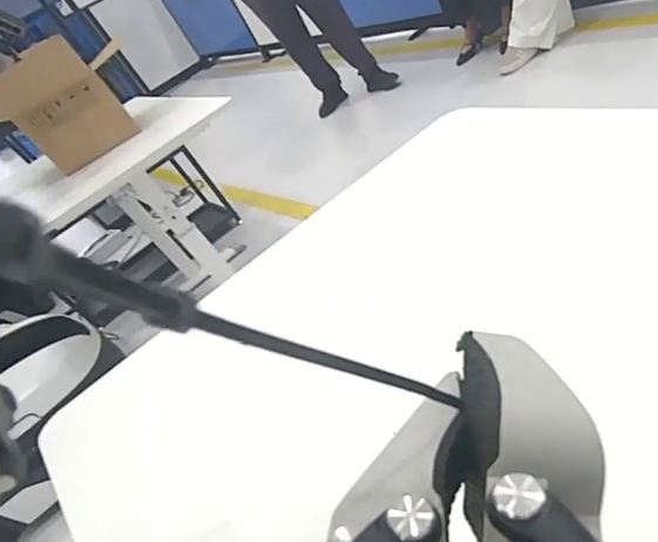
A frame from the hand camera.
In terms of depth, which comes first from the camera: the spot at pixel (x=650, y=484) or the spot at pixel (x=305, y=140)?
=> the spot at pixel (x=650, y=484)
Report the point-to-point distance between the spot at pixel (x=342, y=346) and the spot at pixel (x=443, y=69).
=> around 258.7 cm
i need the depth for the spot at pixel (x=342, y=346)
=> around 41.0 cm
